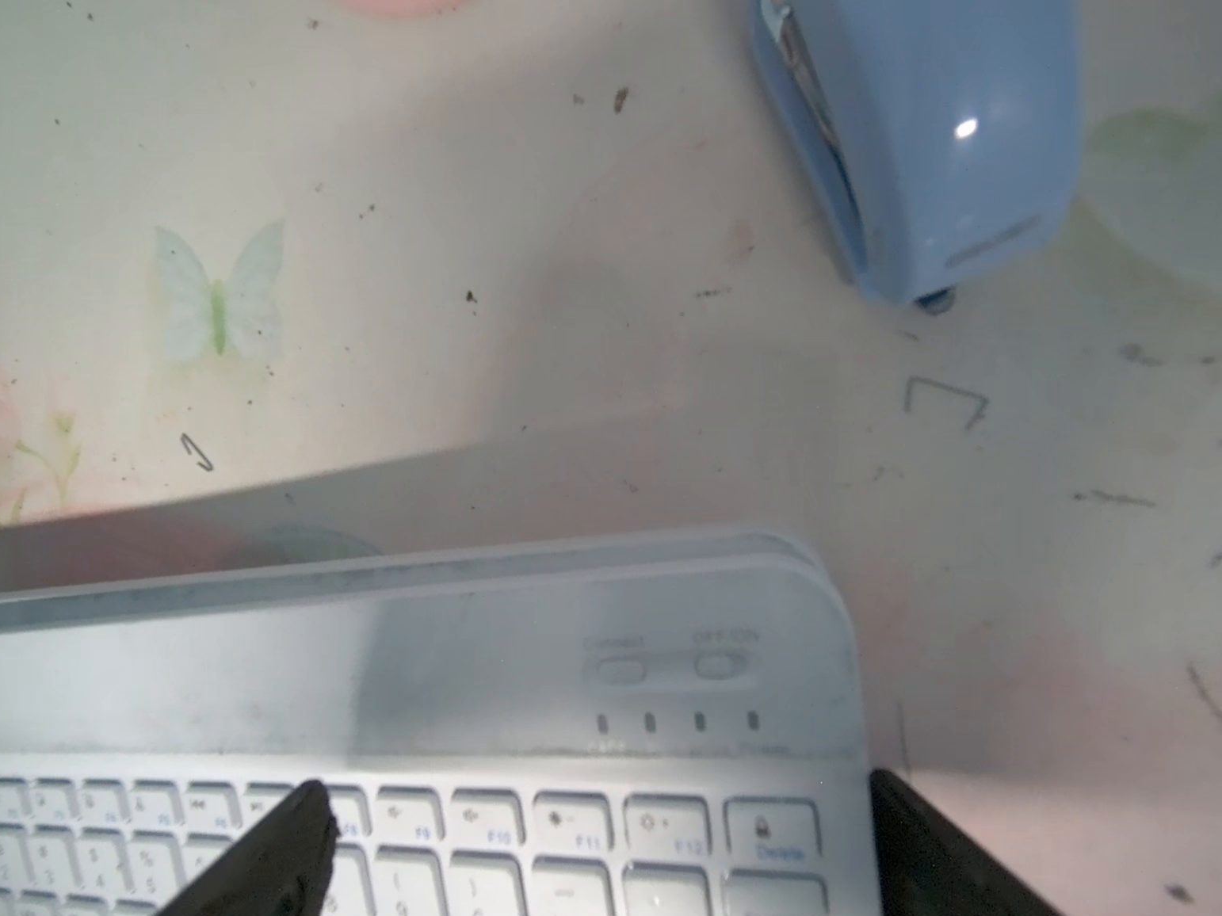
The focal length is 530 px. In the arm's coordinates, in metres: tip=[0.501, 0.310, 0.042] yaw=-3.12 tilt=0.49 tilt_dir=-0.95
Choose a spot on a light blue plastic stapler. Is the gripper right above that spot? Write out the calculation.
Light blue plastic stapler: pixel (941, 148)
Spot straight below the gripper: (585, 797)
Gap right in the picture ≈ 0.048 m
Gap up in the picture ≈ 0.091 m
Picture right, in the arm's axes = (cos(yaw), sin(yaw)) = (cos(-3.12), sin(-3.12)) = (-1.000, -0.022)
Picture up, in the arm's axes = (-sin(yaw), cos(yaw)) = (0.022, -1.000)
Move = gap right · picture right + gap up · picture up = 0.048 · (-1.000, -0.022) + 0.091 · (0.022, -1.000) = (-0.046, -0.092) m
Goal = tip + move = (0.501, 0.310) + (-0.046, -0.092) = (0.455, 0.218) m
Length of the move = √((-0.046)² + (-0.092)²) = 0.103 m
Lined up (within 0.02 m)? 0.103 ≥ 0.02, so no
